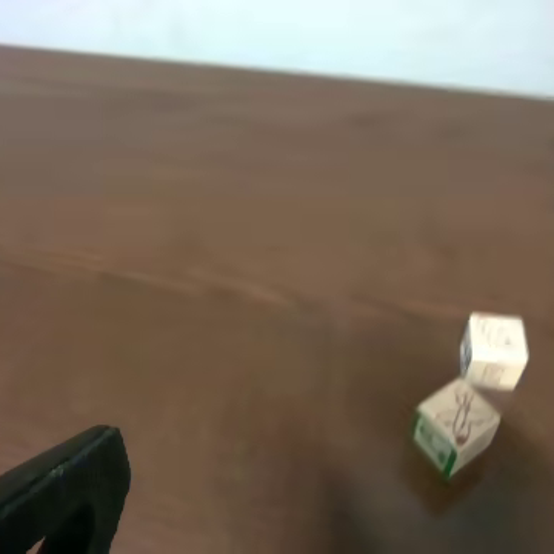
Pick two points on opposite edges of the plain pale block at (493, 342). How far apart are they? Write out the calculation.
Actual size ≈ 4.3 cm
Edge pixels: (493, 314), (493, 390)
Size in the image = 390 − 314 = 76 px
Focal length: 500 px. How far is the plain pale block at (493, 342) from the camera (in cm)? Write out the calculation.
Distance from the camera = focal length × actual size ÷ size in the image = 500 × 4.3 ÷ 76 = 28.3 cm
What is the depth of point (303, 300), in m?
0.331
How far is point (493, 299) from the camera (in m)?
0.339
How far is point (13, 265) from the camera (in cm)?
34.3
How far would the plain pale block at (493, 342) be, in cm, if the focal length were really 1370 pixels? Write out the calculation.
Distance from the camera = focal length × actual size ÷ size in the image = 1370 × 4.3 ÷ 76 = 77.5 cm
